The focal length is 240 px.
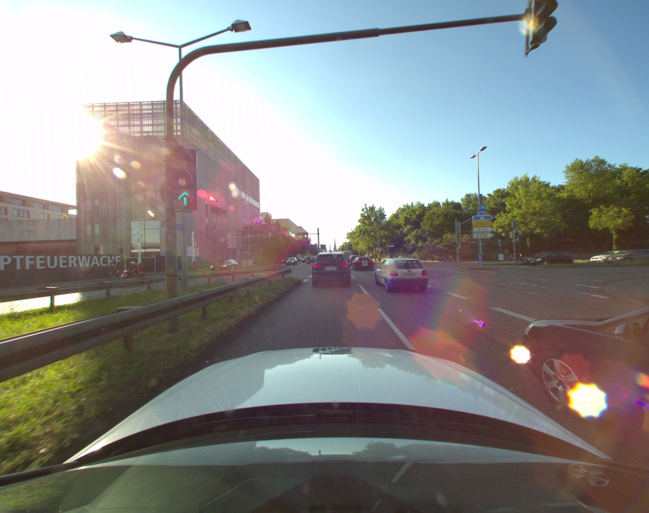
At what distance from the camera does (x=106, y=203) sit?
39.1 metres

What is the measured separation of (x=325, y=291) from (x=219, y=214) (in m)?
50.4

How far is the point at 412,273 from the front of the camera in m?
9.35

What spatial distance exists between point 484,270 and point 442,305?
15.0 meters

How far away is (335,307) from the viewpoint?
741 cm

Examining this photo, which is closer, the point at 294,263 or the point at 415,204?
the point at 294,263

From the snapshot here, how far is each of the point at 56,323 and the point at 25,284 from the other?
22.1 meters

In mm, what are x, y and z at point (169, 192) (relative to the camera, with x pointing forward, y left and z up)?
(4563, 2998, 1162)

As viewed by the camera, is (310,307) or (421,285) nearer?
(310,307)

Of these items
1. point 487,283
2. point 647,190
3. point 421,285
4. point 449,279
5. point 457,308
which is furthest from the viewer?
point 647,190

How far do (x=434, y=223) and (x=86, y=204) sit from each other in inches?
2392

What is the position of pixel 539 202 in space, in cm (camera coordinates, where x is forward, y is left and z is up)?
(3170, -2751, 679)

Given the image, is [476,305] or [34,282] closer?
[476,305]

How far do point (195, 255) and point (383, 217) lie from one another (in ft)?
119

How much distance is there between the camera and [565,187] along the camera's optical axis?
46078mm

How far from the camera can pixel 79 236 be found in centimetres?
3913

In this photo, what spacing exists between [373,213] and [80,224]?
51.4m

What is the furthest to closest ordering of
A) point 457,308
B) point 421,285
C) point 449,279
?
point 449,279, point 421,285, point 457,308

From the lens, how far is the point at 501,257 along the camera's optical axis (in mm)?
33925

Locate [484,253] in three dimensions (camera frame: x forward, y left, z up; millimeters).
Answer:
(42222, -27047, 295)

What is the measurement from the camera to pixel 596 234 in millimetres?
39018

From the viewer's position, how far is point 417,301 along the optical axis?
8.09 meters

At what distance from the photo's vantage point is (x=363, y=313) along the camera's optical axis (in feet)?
21.7
